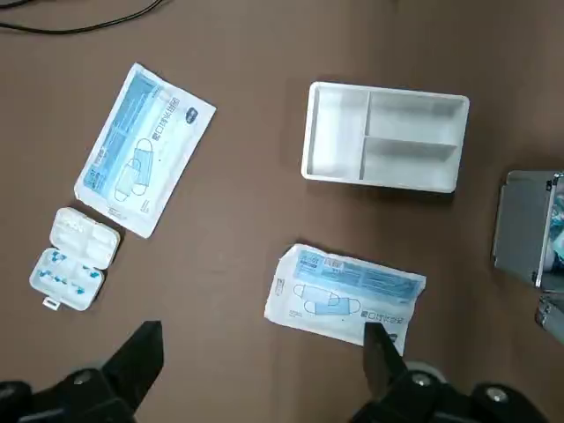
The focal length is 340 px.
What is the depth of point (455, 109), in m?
0.523
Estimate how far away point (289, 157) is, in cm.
55.4
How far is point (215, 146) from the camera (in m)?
0.557
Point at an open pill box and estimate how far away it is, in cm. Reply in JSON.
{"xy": [66, 280], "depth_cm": 59.0}
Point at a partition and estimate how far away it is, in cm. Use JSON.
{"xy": [383, 136], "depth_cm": 54.2}
